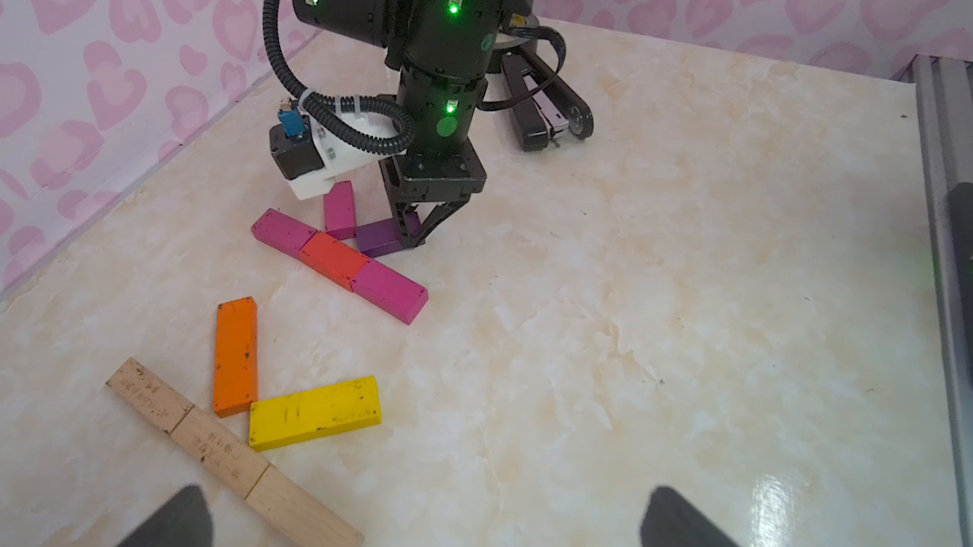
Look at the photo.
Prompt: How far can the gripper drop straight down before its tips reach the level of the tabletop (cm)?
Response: 21.8 cm

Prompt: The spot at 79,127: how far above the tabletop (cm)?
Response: 6.1 cm

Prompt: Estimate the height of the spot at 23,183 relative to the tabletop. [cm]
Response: 4.9 cm

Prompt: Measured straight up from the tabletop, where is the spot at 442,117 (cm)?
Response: 14.3 cm

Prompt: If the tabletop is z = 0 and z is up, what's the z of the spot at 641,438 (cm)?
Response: 0.0 cm

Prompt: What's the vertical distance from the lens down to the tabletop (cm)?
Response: 32.3 cm

